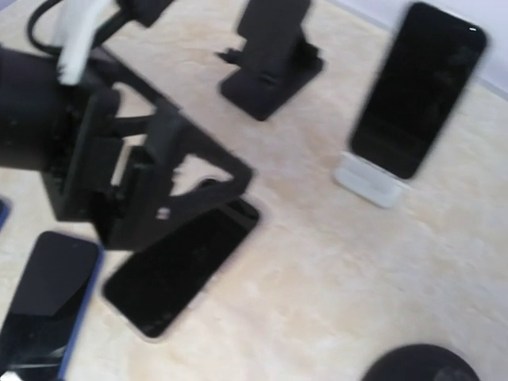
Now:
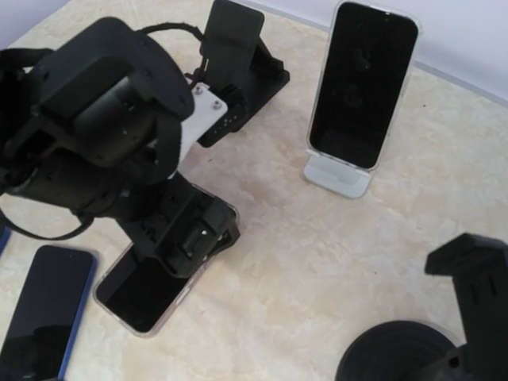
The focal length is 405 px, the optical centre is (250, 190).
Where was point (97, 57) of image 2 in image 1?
moved
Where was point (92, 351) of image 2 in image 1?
[95, 352]
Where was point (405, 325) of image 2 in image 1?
[429, 350]
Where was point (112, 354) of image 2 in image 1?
[117, 357]
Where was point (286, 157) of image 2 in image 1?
[316, 155]
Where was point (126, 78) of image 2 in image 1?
moved
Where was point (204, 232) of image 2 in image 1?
moved
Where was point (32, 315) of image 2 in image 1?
[31, 307]
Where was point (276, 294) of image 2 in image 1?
[297, 306]
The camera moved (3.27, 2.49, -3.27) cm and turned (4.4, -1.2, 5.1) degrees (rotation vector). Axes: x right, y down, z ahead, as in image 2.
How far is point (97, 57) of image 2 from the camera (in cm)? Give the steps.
Same point in image 1: it moved, so can't triangulate
Depth by eye ~ 17.6 cm
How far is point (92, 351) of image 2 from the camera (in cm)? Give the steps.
Same point in image 1: (95, 352)
Lens distortion: too large to triangulate
Depth by eye ~ 33.7 cm
